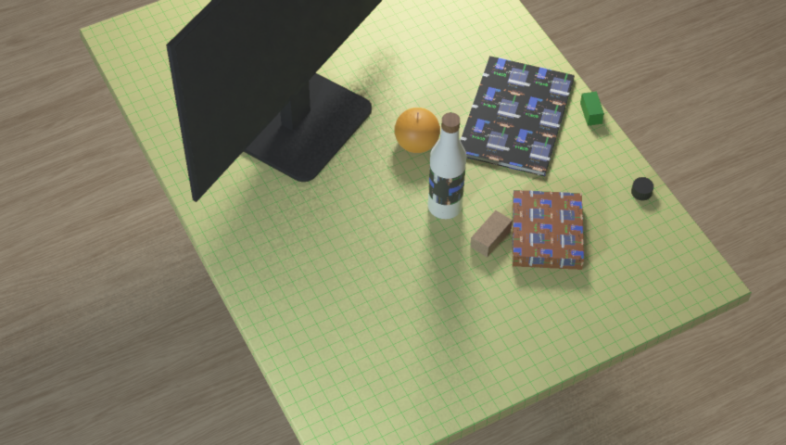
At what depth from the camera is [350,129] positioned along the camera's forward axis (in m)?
2.57

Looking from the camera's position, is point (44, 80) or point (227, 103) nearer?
point (227, 103)

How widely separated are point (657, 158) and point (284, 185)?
1.42 m

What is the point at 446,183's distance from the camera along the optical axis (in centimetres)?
239.1

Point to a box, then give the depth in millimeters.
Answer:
[547,230], 2425 millimeters

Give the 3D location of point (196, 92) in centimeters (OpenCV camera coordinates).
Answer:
(-29.7, -19.7, 217.4)

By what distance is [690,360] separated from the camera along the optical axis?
10.806ft

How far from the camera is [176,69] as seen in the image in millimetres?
2093

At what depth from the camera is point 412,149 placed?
2.52 metres

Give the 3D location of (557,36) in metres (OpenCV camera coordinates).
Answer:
(0.443, -0.500, 3.873)

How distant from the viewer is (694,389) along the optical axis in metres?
3.25

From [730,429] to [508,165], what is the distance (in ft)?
3.34

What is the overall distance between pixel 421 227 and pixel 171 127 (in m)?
0.49

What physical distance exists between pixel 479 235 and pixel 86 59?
68.66 inches

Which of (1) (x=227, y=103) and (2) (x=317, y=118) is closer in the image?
(1) (x=227, y=103)

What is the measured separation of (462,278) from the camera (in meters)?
2.40

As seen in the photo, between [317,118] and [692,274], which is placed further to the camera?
[317,118]

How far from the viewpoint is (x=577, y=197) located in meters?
2.46
